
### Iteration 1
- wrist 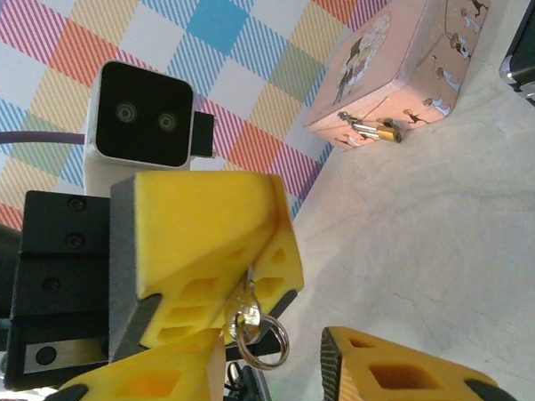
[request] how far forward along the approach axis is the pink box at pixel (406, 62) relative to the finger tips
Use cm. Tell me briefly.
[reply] Around 35.7 cm forward.

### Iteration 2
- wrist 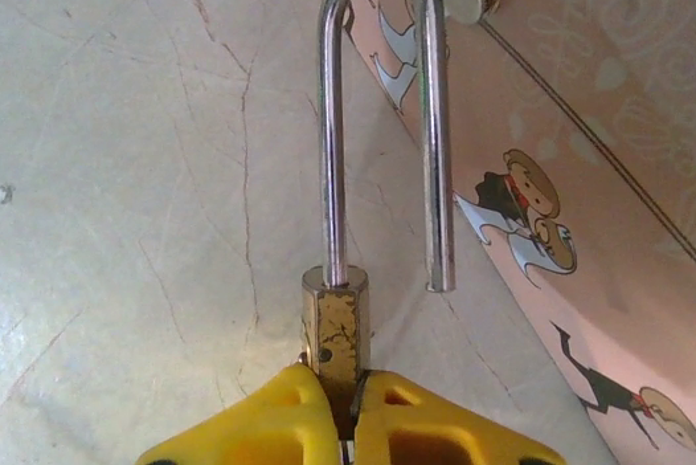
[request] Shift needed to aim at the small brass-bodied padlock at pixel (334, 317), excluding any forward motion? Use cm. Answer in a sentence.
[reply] Correction is 0.2 cm left and 1.8 cm up.
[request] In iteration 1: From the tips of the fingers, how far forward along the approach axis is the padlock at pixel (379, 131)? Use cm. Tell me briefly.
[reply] Roughly 41.1 cm ahead of the tips.
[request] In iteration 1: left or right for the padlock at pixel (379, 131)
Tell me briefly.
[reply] Right for the padlock at pixel (379, 131).
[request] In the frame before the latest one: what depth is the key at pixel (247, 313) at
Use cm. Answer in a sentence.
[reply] I'd say 9.5 cm.
